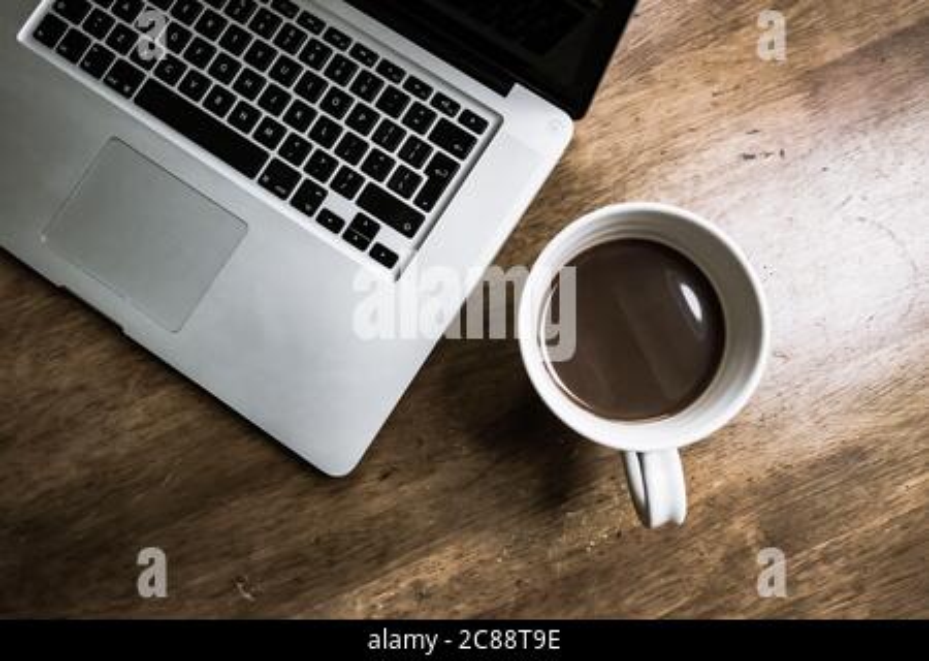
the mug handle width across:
2.3 cm.
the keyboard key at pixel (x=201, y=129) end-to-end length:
8.6 cm.
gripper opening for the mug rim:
10.7 cm.
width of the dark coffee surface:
8.2 cm.
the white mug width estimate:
10.6 cm.
